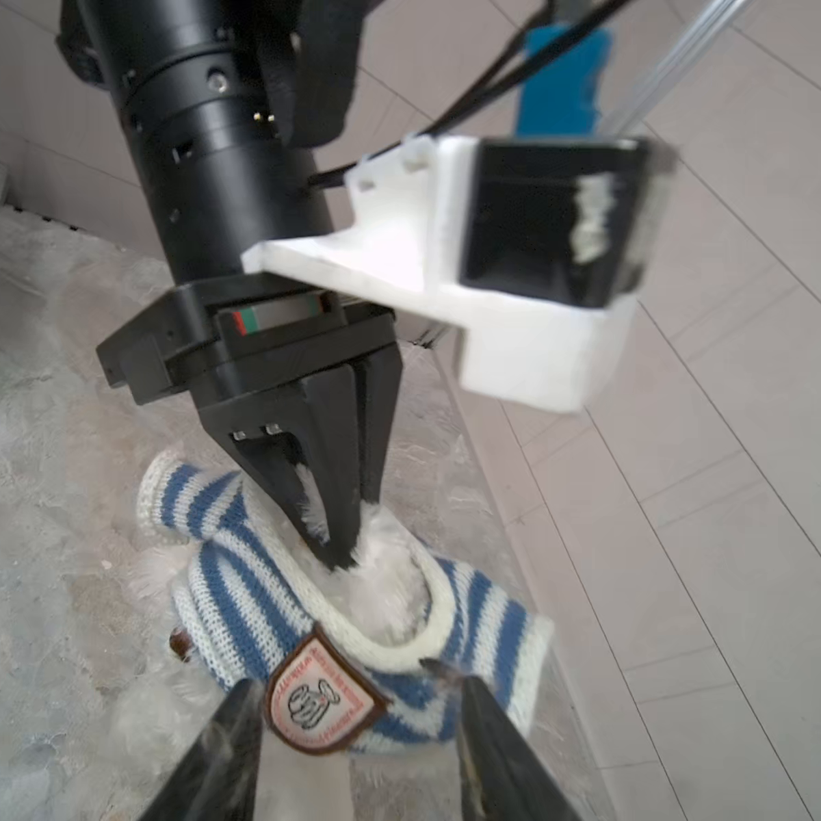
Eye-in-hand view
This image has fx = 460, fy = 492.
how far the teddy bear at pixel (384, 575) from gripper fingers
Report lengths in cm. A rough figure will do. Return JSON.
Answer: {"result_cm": 6}
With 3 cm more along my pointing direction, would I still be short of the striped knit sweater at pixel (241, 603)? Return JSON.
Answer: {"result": true}
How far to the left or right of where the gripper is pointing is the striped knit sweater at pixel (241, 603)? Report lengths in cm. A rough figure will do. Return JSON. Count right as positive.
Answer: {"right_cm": -4}
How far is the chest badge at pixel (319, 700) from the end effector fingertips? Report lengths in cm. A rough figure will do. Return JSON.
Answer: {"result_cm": 5}
